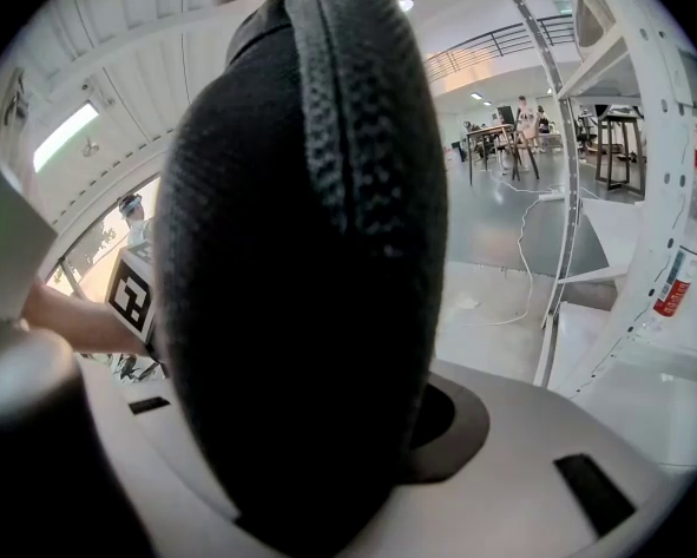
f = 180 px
**How far apart are the surface at [504, 362] and the surface at [506, 182] in real space, point to point in cm?**
234.8 centimetres.

**What's the distance between the surface at [492, 279] and the surface at [452, 286] in cm?**
29.3 centimetres.

**I'm checking: the surface at [452, 286] further than 190 centimetres from the camera? Write 1 for yes and 0 for no.**
0

**What's the distance from my viewpoint to the surface at [500, 307] in cm?**
84.3 centimetres.

**What's the z-distance of the surface at [492, 279] from the camera in cm?**
82.3 centimetres.

